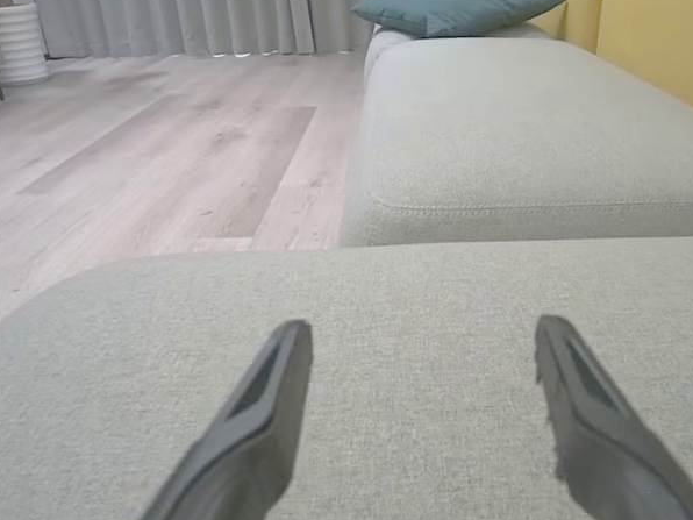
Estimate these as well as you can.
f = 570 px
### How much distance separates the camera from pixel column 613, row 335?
Roughly 303 millimeters from the viewpoint.

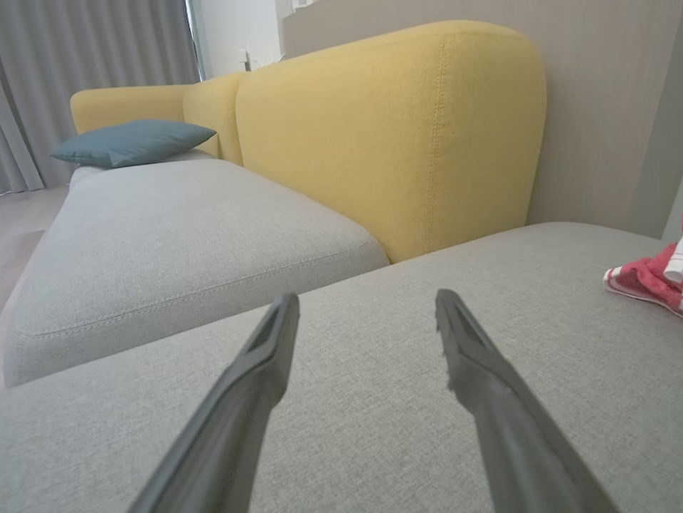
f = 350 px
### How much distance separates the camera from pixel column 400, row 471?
Roughly 174 millimeters from the viewpoint.

